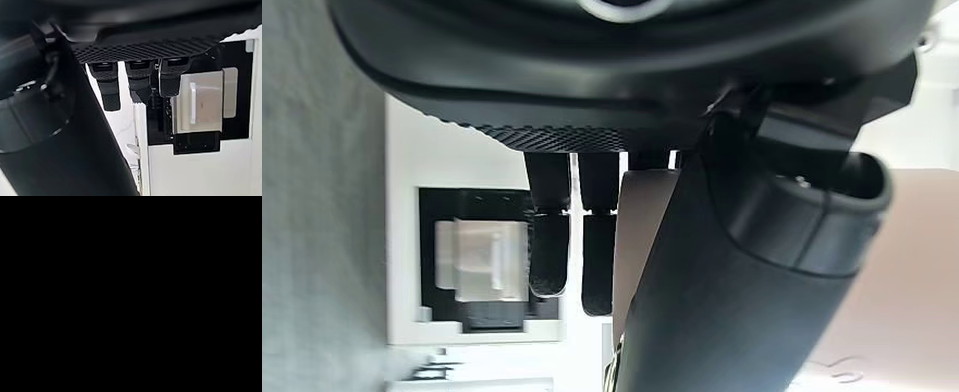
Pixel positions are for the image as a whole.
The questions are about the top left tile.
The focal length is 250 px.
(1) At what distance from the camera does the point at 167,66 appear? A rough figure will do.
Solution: 6 inches.
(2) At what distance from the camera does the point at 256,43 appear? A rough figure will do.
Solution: 55 inches.
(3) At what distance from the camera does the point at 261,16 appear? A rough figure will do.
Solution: 3 inches.
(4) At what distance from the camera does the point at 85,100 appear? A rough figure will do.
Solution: 3 inches.
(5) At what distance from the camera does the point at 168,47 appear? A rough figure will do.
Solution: 4 inches.
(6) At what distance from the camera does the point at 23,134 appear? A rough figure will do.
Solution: 3 inches.
